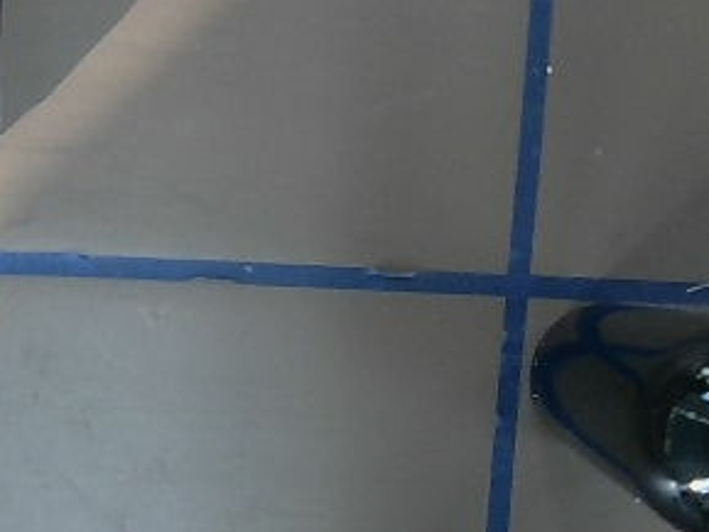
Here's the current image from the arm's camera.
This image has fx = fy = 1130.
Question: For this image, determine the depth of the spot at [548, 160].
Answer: 0.51m

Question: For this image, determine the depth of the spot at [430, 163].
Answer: 0.50m

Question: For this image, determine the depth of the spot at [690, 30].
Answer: 0.51m

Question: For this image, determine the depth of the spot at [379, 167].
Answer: 0.50m

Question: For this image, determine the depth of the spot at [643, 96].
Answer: 0.51m

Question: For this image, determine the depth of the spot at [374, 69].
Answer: 0.50m

